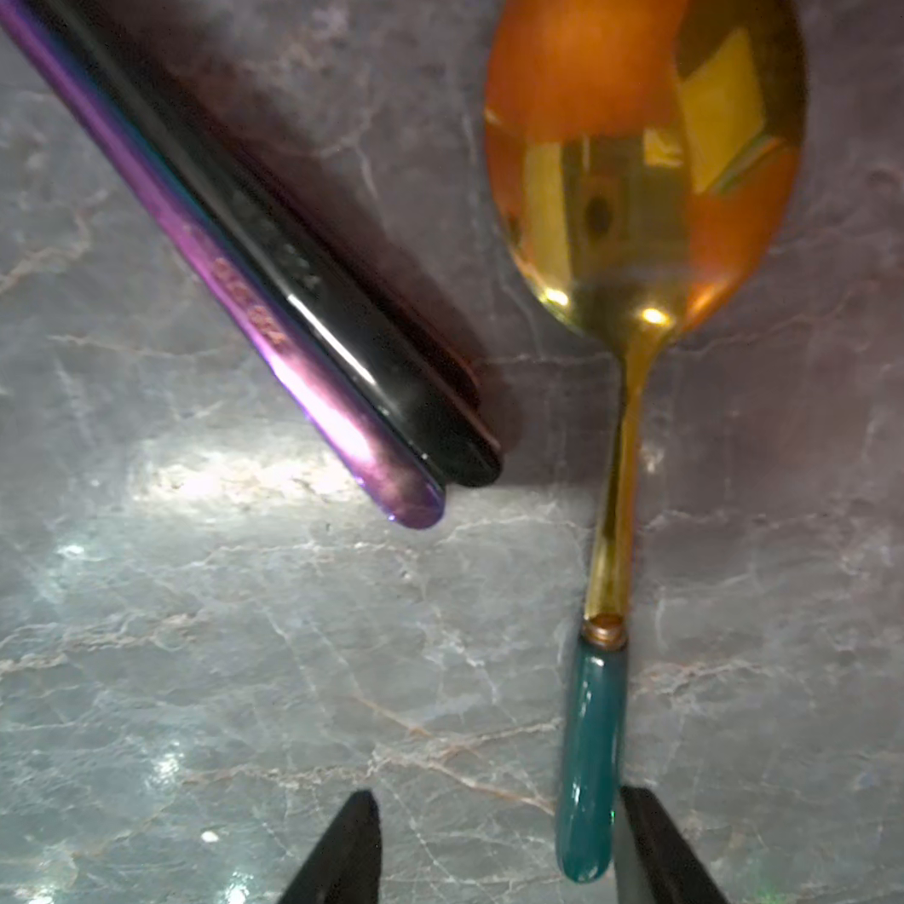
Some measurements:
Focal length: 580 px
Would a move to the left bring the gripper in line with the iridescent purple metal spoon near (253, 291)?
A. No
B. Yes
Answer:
B
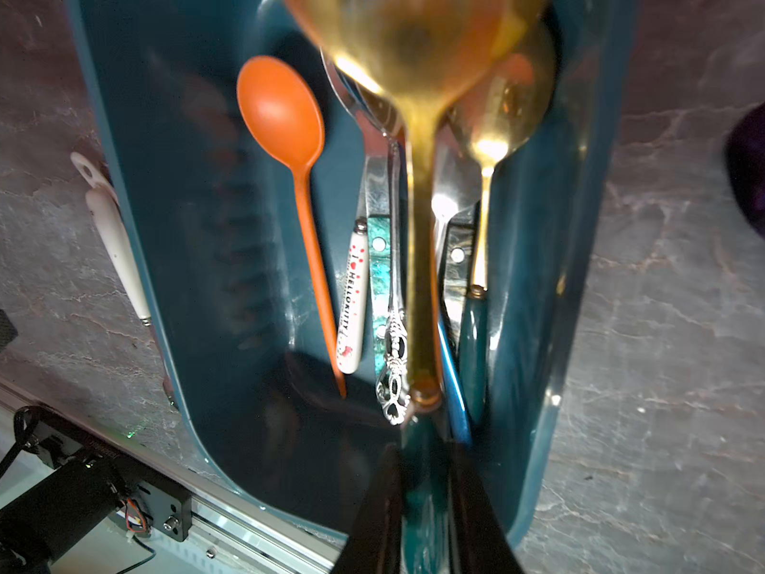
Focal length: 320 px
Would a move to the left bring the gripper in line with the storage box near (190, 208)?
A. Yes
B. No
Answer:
A
